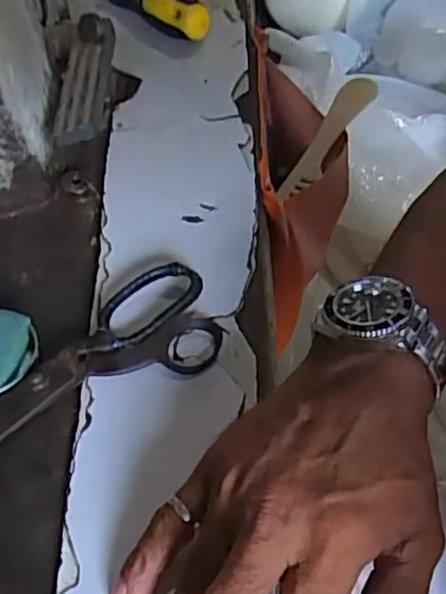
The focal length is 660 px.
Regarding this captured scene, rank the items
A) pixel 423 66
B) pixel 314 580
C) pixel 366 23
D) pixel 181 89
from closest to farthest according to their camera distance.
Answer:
pixel 314 580
pixel 181 89
pixel 423 66
pixel 366 23

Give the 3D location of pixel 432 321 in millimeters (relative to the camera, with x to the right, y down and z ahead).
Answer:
(94, 11, 293)

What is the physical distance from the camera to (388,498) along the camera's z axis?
24.1 centimetres

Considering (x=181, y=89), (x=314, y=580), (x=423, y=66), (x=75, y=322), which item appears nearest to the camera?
(x=314, y=580)

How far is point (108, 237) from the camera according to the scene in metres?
0.410

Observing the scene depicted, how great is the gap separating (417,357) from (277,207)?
0.202 m

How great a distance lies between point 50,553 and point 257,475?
4.44 inches

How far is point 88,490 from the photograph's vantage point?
12.15 inches

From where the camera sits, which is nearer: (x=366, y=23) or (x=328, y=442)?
(x=328, y=442)

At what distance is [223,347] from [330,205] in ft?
0.734

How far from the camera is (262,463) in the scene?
0.824ft

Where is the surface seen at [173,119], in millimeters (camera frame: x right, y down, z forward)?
(-34, -123, 482)

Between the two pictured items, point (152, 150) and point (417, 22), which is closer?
point (152, 150)

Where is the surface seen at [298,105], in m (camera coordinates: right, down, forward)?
(0.066, -0.163, 0.593)

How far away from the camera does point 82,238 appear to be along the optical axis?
423mm

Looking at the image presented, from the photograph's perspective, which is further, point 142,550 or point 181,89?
point 181,89

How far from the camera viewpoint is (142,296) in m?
0.380

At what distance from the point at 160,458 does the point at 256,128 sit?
0.262m

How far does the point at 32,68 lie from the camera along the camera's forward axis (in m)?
0.418

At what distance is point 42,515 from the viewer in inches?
11.97

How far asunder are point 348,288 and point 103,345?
13.5 centimetres

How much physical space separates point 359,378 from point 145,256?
0.565ft

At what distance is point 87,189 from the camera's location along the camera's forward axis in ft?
1.438
